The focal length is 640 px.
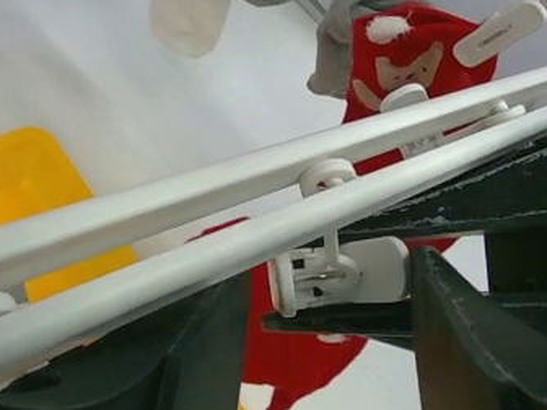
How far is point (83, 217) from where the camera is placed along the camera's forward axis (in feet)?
0.326

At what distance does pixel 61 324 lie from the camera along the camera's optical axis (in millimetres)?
91

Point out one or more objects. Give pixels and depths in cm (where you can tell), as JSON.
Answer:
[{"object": "pale sock", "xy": [186, 4]}, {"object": "clip", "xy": [339, 272], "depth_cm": 15.7}, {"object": "red sock", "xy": [420, 59]}]

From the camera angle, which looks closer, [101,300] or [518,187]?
[101,300]

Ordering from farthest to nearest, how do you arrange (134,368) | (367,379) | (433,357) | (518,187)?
(367,379) → (518,187) → (433,357) → (134,368)

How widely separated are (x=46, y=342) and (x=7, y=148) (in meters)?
0.444

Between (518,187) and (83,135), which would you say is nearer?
(518,187)

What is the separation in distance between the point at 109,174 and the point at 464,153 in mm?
463

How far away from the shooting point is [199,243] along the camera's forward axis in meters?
0.113

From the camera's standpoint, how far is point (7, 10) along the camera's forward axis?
0.613 m

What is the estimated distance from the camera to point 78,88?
1.976 ft

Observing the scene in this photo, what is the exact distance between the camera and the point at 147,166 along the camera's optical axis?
591 mm

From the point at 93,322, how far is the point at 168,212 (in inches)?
0.95

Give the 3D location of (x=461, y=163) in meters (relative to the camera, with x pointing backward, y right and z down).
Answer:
(-0.150, 0.045, -0.010)

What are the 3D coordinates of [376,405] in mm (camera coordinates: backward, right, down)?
(-568, 93, 179)

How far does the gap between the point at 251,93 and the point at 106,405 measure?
63.2 cm

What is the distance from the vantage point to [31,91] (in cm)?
58.2

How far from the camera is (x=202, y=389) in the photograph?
0.344 ft
